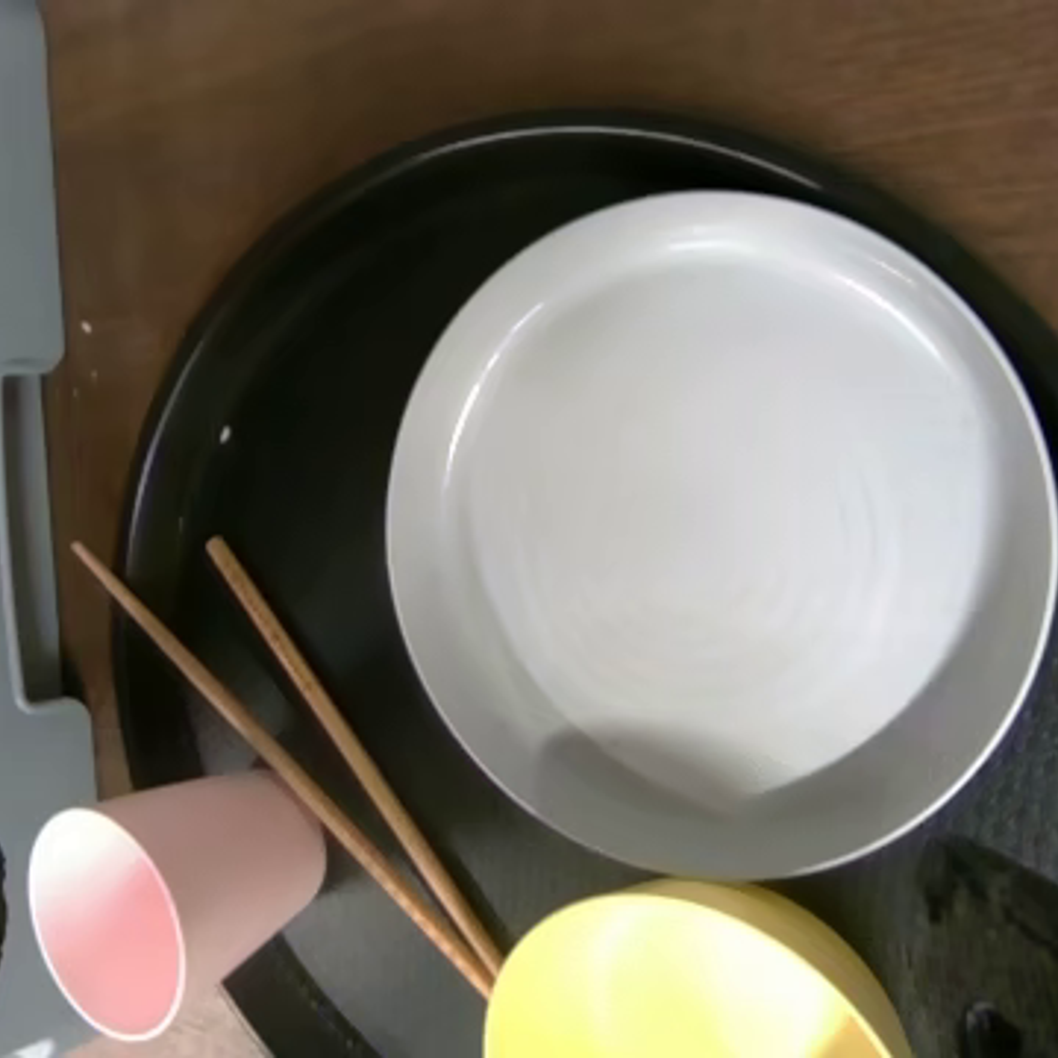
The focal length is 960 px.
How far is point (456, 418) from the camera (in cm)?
30.1
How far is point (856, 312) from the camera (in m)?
0.241
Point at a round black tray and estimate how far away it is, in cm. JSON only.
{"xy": [265, 451], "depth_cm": 36.6}
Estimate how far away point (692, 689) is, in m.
0.280
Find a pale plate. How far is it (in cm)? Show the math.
Pixel: (724, 512)
Endpoints: (722, 195), (722, 877)
Size in the image = 877 - 195 = 682 px
Physical size ≈ 18.2 cm
Distance from the camera = focal length · physical size / size in the image = 960 · 18.2 / 682 = 25.6 cm
